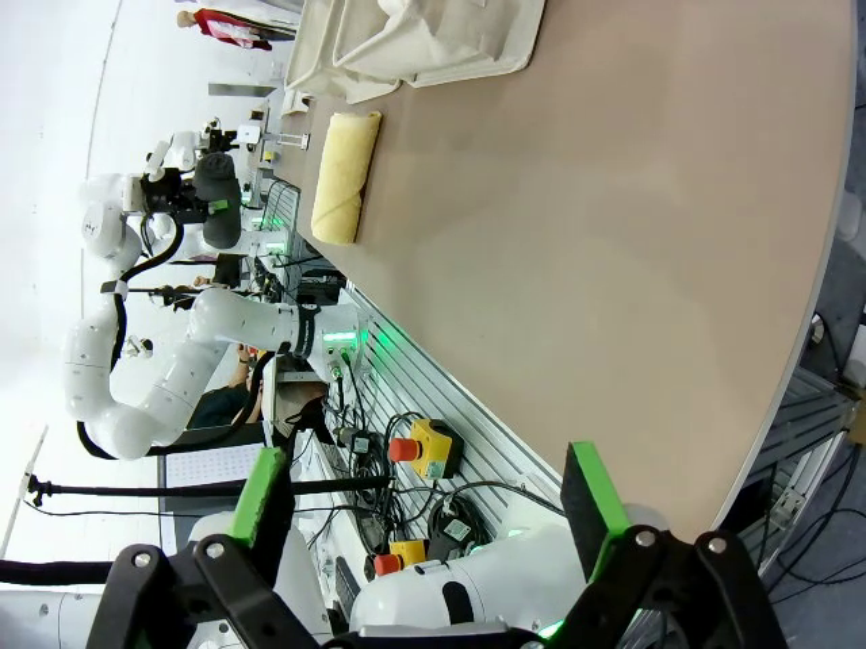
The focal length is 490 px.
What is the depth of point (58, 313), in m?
4.44
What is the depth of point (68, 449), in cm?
336.0
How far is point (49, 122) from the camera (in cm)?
374.1
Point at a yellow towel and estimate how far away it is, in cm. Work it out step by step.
Pixel: (349, 141)
Opposite edges: (319, 170), (366, 180)
Span in pixels = sqrt((366 - 319)^2 + (180 - 170)^2) = 48 px
Real span: about 7.6 cm
Depth = focal length * real span / span in pixels = 490 * 7.6 / 48 = 77.6 cm
